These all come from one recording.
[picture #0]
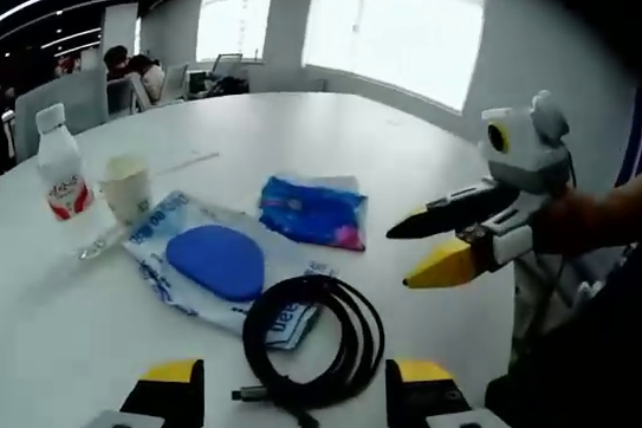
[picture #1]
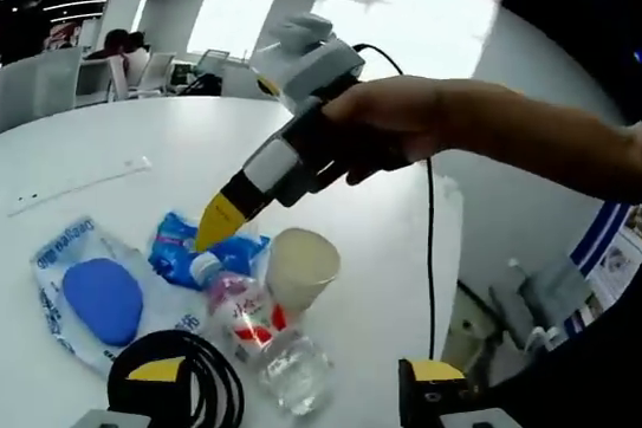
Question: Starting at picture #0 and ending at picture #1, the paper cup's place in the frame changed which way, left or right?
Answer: right

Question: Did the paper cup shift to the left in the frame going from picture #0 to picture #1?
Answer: no

